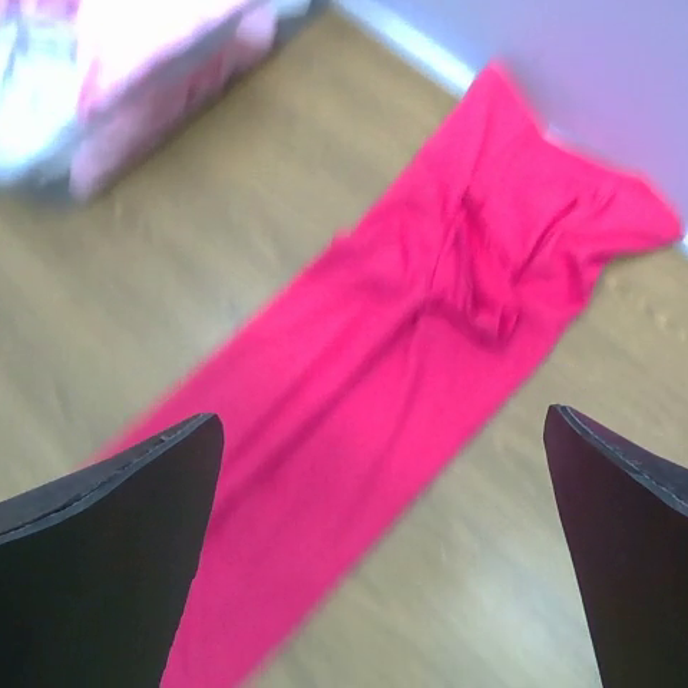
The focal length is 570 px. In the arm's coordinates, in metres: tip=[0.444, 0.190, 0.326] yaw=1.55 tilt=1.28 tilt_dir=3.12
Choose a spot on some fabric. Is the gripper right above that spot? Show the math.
Fabric: at (349, 393)
Spot straight below the gripper: (405, 531)
Offset right in the image ≈ -0.043 m
Offset up in the image ≈ 0.105 m
Image right, in the arm's axes = (cos(yaw), sin(yaw)) = (cos(1.55), sin(1.55)) = (0.021, 1.000)
Image up, in the arm's axes = (-sin(yaw), cos(yaw)) = (-1.000, 0.021)
Move = offset right × image right + offset up × image up = -0.043 × (0.021, 1.000) + 0.105 × (-1.000, 0.021) = (-0.106, -0.041) m
New position = tip + move = (0.444, 0.190) + (-0.106, -0.041) = (0.338, 0.149) m
Distance to move = √((-0.106)² + (-0.041)²) = 0.114 m
Lined up (within 0.02 m)? 0.114 ≥ 0.02, so no
